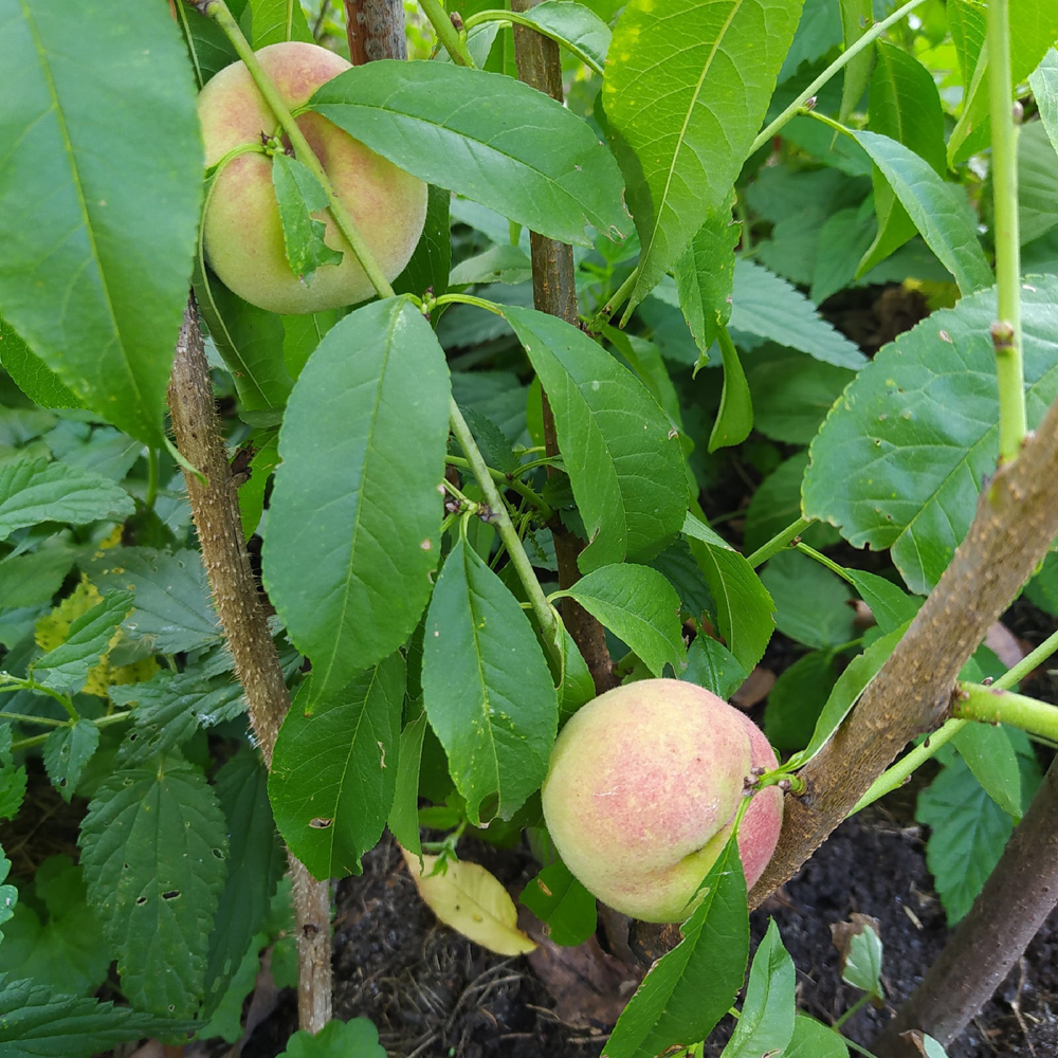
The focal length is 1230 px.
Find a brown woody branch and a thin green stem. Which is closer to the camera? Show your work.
Brown woody branch: pixel (242, 628), depth: about 33.3 cm
Thin green stem: pixel (510, 535), depth: about 28.6 cm
Compare the depths: 28.6 < 33.3
Closer: thin green stem
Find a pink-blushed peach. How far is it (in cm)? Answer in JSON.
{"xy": [255, 196], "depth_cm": 25.5}
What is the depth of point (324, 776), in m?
0.30
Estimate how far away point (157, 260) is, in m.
0.21
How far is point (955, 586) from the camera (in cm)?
22.8
